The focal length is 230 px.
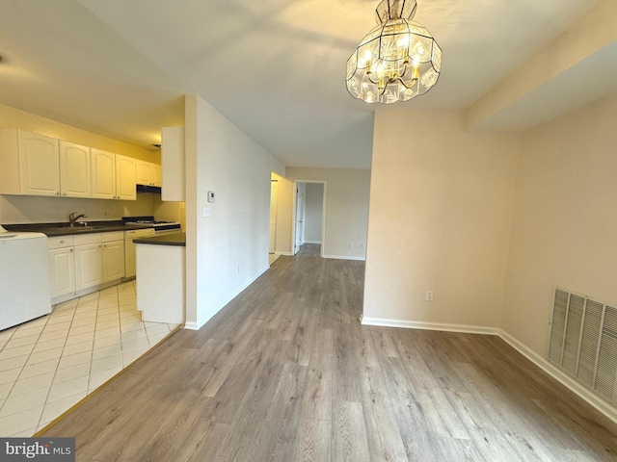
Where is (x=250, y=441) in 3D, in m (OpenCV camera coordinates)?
(-0.33, 1.18, 1.30)

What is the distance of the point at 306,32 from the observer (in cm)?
149

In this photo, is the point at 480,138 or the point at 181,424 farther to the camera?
the point at 480,138

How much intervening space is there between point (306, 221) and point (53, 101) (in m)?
6.87

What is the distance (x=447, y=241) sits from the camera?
262 centimetres

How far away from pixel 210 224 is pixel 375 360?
2217mm

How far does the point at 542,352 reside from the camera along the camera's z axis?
208 cm

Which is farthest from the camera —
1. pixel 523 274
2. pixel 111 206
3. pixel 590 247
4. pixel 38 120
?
pixel 111 206

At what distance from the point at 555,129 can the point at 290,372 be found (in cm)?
310

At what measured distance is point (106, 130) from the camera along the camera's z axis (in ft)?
11.8

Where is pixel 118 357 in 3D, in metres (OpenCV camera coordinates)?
(-1.61, 1.07, 1.98)

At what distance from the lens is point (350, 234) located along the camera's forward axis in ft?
21.3

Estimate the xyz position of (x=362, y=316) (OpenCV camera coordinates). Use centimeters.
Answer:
(66, 103, 281)

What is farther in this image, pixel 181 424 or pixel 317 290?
pixel 317 290

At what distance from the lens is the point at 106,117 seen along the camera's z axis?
306 cm

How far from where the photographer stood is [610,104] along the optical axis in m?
1.65

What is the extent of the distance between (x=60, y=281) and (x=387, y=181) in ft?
13.8

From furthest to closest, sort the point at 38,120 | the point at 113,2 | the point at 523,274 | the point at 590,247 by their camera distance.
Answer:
the point at 38,120, the point at 523,274, the point at 590,247, the point at 113,2

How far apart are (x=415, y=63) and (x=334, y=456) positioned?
6.99 feet

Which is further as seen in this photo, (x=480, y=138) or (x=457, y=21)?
(x=480, y=138)

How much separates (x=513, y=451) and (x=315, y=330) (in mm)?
1666

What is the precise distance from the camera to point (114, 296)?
3.30 metres

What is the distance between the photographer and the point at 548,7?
1.25 m
